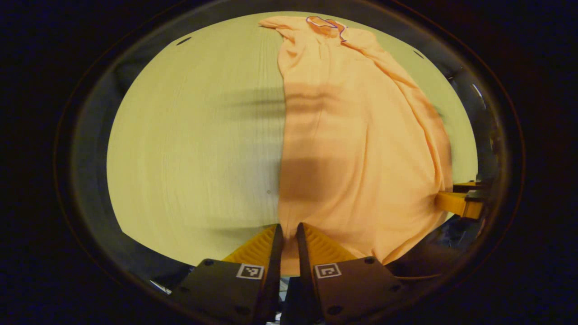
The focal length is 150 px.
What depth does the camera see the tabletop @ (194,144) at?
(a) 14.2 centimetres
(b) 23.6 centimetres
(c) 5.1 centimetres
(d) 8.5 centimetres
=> a
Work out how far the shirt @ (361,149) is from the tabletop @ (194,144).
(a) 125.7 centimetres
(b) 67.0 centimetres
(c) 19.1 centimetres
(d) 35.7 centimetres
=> c
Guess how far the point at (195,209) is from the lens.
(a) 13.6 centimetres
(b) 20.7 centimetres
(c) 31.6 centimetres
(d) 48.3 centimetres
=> a
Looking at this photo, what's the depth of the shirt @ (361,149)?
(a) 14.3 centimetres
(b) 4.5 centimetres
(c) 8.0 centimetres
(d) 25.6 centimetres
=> a
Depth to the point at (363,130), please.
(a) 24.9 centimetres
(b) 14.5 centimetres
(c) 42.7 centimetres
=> b
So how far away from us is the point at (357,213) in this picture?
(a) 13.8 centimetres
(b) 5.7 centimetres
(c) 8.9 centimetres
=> a
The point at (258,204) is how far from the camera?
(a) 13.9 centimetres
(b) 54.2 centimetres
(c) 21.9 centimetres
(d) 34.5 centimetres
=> a
